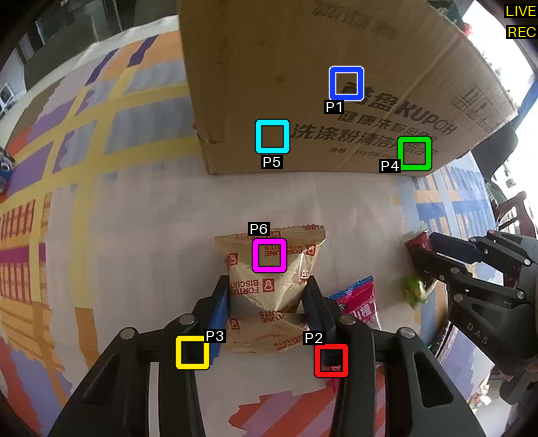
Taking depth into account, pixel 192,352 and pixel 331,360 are 5.2 cm apart.
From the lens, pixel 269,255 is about 10.6 cm away.
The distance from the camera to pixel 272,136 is 10.7 cm.
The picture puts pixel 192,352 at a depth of 6.3 cm.
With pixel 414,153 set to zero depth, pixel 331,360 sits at -6.1 cm.
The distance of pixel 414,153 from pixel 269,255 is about 14.0 cm.
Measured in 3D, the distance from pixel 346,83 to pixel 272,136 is 5.1 cm.
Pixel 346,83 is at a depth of 6.8 cm.
